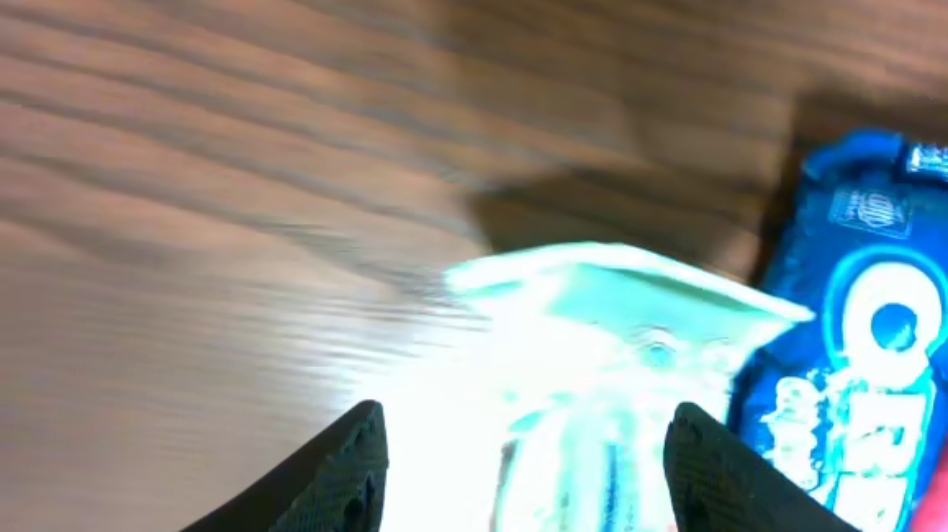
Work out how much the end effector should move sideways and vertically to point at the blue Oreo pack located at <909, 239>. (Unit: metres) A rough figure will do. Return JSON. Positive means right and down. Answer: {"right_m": 0.09, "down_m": -0.02}
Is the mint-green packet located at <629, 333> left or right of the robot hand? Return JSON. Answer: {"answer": "right"}
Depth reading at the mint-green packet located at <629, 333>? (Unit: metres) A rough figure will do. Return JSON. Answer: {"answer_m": 0.14}
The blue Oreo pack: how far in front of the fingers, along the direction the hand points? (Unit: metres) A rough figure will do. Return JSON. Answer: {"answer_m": 0.04}
